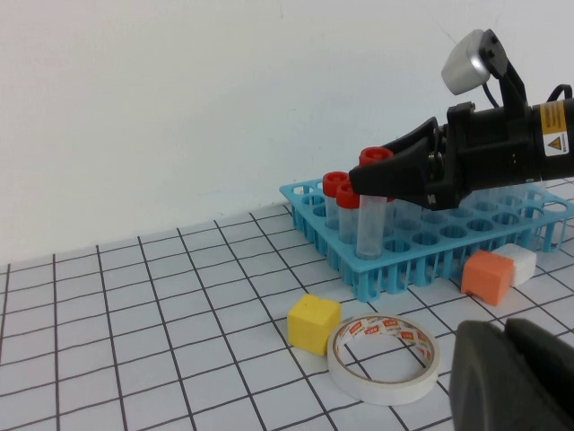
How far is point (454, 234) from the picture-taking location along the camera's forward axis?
563 mm

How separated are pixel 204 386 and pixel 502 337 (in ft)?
1.22

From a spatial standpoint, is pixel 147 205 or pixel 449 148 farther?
pixel 147 205

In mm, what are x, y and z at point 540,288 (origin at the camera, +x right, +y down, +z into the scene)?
(251, 67, 550)

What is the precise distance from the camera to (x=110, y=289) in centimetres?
56.8

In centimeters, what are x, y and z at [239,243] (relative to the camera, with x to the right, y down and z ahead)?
(-5.8, 2.6, 64.4)

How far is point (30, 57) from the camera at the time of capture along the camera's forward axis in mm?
542

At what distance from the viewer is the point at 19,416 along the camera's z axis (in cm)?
42.1

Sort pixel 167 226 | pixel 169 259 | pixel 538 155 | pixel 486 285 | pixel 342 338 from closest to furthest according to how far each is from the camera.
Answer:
pixel 538 155 < pixel 342 338 < pixel 486 285 < pixel 169 259 < pixel 167 226

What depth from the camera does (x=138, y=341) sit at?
49.2cm

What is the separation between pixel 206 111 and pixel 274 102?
0.09m

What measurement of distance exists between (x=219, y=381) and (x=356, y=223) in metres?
0.20

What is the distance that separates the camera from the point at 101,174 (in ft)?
2.03

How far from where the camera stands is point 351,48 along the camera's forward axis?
26.72 inches

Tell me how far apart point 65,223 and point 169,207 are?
0.12m

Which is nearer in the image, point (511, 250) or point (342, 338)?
point (342, 338)

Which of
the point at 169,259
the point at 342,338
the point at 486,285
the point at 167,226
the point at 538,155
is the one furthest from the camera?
the point at 167,226

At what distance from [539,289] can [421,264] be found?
12.1cm

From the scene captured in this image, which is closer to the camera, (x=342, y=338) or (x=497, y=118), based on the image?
(x=497, y=118)

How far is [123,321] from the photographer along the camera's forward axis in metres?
0.52

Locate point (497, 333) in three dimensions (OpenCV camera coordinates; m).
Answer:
(0.040, 0.021, 0.104)

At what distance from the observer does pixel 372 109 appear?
731 mm
